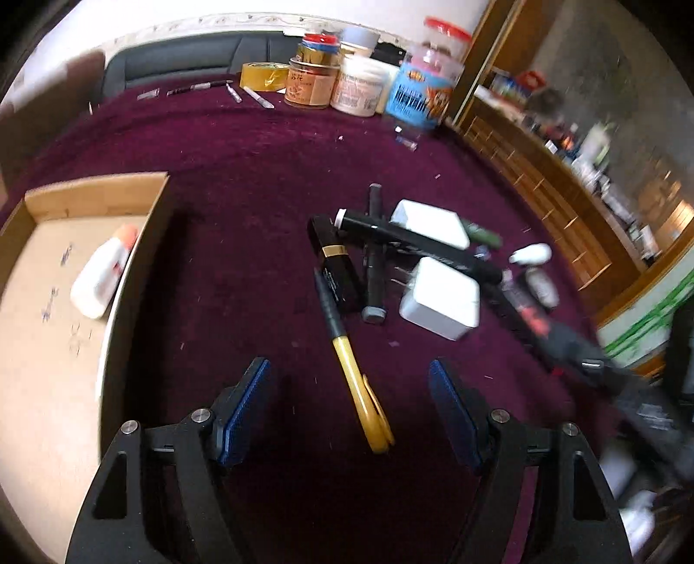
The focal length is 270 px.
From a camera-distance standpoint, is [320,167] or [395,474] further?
[320,167]

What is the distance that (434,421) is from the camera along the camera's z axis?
0.15 metres

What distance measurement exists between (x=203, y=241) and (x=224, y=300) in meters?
0.05

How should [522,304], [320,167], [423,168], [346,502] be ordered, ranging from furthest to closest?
[423,168] > [320,167] > [522,304] > [346,502]

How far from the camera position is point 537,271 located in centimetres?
25.1

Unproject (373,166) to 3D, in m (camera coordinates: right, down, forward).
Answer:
(0.031, -0.152, 0.293)

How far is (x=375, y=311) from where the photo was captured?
0.17 meters

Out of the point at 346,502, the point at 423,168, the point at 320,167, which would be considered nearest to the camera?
the point at 346,502

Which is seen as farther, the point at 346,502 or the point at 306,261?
the point at 306,261

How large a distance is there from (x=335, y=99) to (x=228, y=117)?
0.19 m

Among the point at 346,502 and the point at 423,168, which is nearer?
the point at 346,502

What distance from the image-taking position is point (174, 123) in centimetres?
25.7

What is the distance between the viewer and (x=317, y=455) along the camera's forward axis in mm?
120

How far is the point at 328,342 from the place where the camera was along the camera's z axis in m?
0.16

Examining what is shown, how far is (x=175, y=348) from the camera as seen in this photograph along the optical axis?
127mm

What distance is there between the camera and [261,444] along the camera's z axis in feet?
0.38

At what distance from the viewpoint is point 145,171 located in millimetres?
195

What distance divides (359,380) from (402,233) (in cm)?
10.8

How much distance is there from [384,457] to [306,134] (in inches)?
13.93

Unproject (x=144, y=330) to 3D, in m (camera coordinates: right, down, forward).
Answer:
(-0.122, 0.023, 0.125)

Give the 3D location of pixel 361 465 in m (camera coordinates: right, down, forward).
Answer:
(0.007, 0.093, 0.122)

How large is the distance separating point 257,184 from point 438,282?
178 millimetres

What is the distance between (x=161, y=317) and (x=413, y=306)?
161mm
